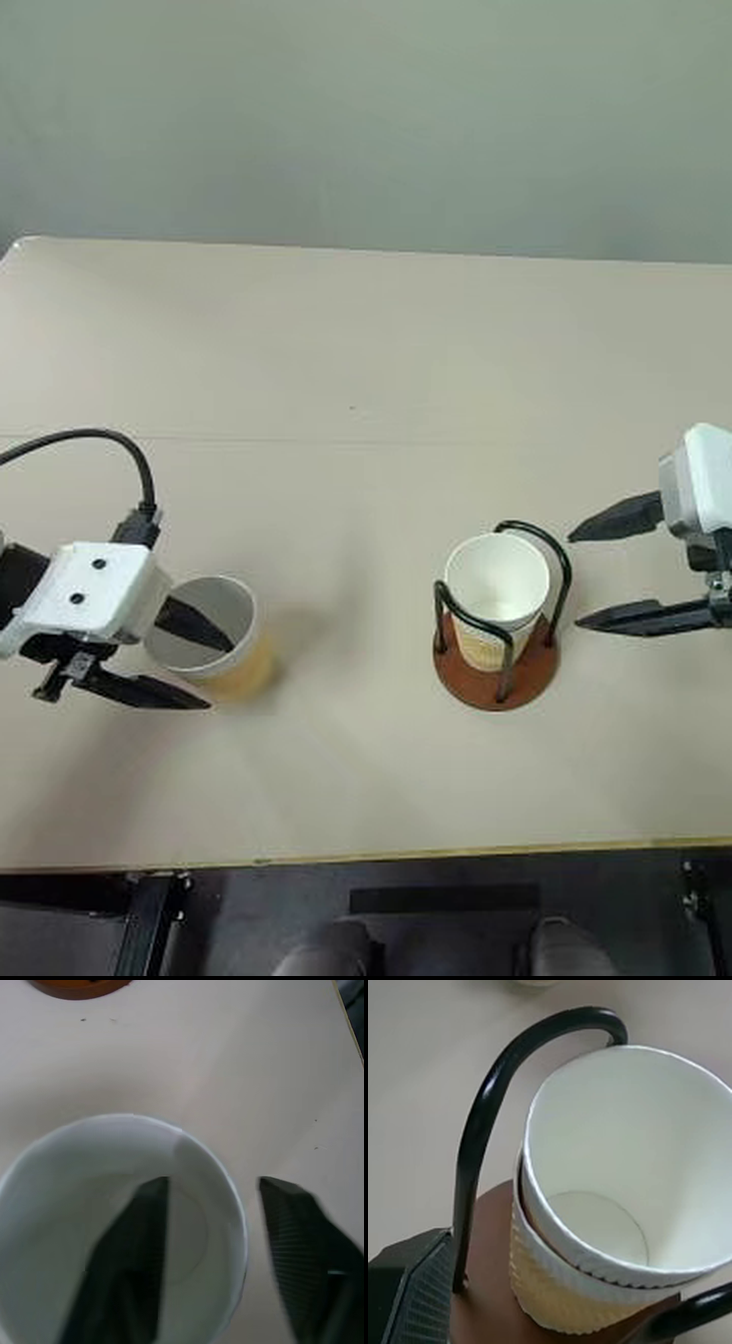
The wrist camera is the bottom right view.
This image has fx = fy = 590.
In terms of distance from the camera, does point (x=382, y=1118) exceed point (x=432, y=1295)? Answer: Yes
Tell me if point (x=582, y=1267) is farther away than point (x=657, y=1114). Answer: No
Give me the depth of point (x=484, y=1295). Tell me briefly. Answer: Point (x=484, y=1295) sits about 241 millimeters away.
What's the range from the camera to point (x=449, y=1013)? Tell me briefly. Answer: Around 317 millimeters.
Would you say point (x=420, y=1013) lies more than 600 millimeters from where the camera is? Answer: No
